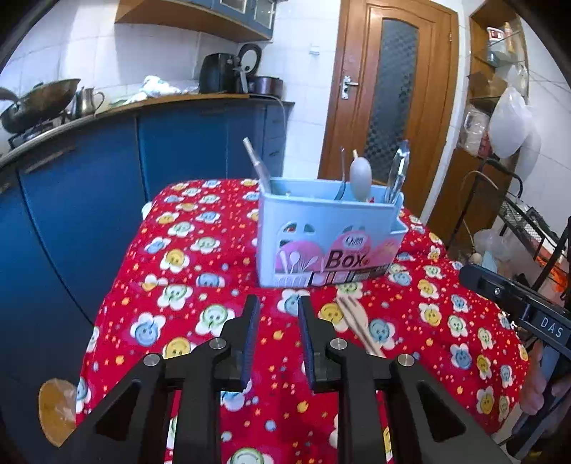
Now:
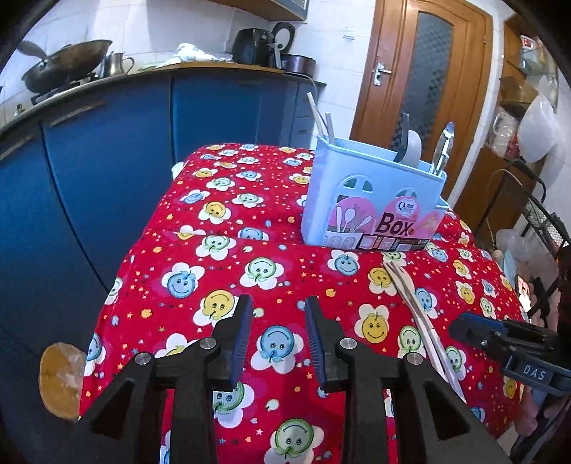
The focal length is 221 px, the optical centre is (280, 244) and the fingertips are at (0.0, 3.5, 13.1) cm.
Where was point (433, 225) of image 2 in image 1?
[390, 250]
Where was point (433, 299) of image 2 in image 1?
[390, 329]
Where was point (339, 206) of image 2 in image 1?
[282, 251]
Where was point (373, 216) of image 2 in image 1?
[320, 255]
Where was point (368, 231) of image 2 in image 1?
[317, 269]
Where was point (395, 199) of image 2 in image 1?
[342, 235]
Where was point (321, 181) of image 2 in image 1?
[263, 229]
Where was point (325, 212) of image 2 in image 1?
[270, 258]
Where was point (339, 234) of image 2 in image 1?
[288, 275]
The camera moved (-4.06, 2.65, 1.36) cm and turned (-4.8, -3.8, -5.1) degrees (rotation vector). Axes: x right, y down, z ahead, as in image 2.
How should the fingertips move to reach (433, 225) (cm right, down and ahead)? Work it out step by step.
Same point in image 1: (390, 250)
Lens distortion: too large to triangulate
Depth ≈ 23.9 cm
Right of the camera ≈ 20.0 cm
Down from the camera ≈ -2.5 cm
From the fingertips = (right, down, depth) - fingertips = (20.0, -2.5, 23.9) - (0.0, 3.5, 13.1) = (20.0, -6.0, 10.8) cm
Between the fingers? no
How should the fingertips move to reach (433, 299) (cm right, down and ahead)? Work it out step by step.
Same point in image 1: (390, 329)
Lens distortion: too large to triangulate
Depth ≈ 19.4 cm
Right of the camera ≈ 16.7 cm
Down from the camera ≈ 6.1 cm
From the fingertips = (right, down, depth) - fingertips = (16.7, 6.1, 19.4) - (0.0, 3.5, 13.1) = (16.7, 2.6, 6.3) cm
Between the fingers? no
